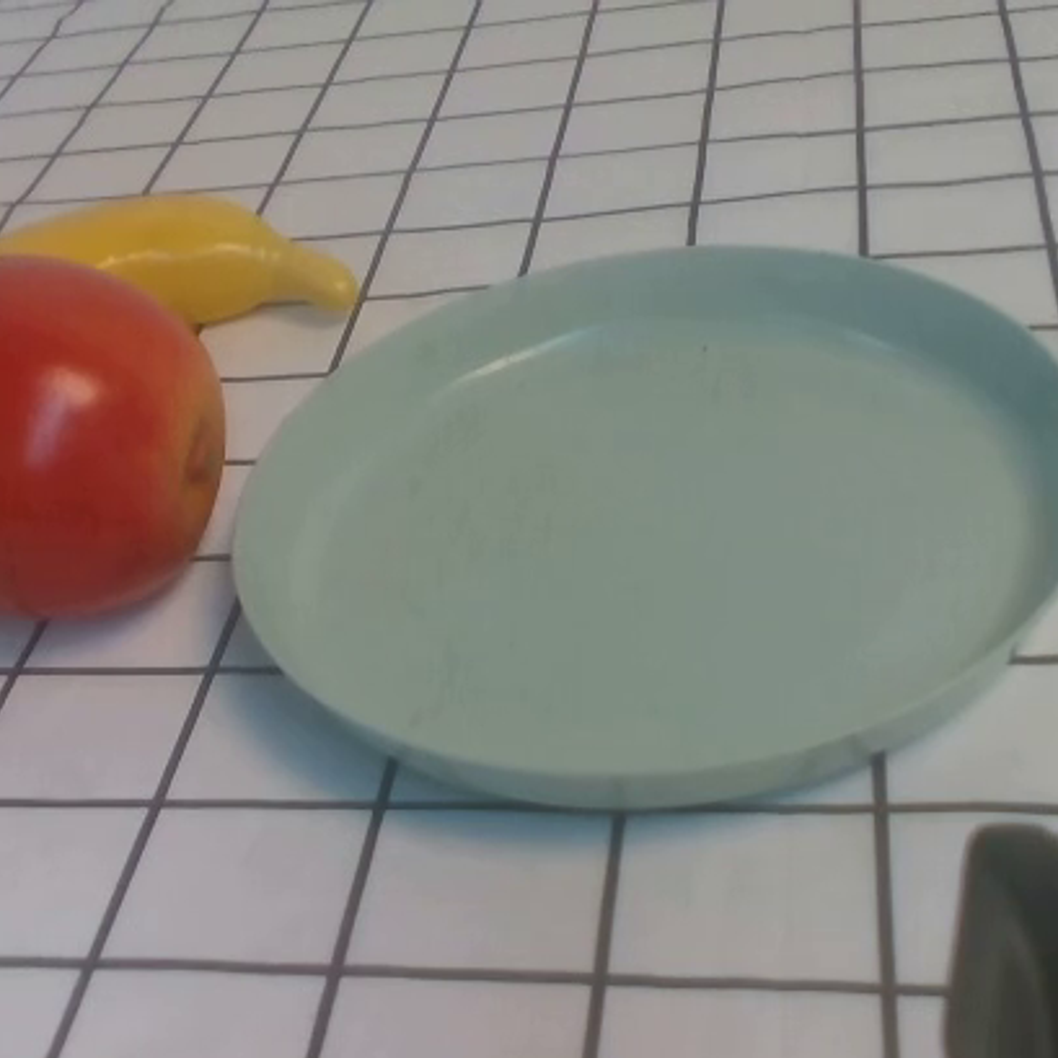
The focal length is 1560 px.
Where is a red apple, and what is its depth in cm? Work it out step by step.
Location: (37, 402)
Edge pixels: (40, 259), (40, 614)
Size in pixels = 614 - 259 = 355 px
Actual size: about 7.9 cm
Depth = focal length * actual size / size in pixels = 1560 * 7.9 / 355 = 34.7 cm
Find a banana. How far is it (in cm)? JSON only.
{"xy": [197, 252], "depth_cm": 45.1}
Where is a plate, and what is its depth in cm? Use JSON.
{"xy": [663, 529], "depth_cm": 36.4}
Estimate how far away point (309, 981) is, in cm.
29.0
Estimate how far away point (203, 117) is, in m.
0.61
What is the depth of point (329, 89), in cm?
61.4
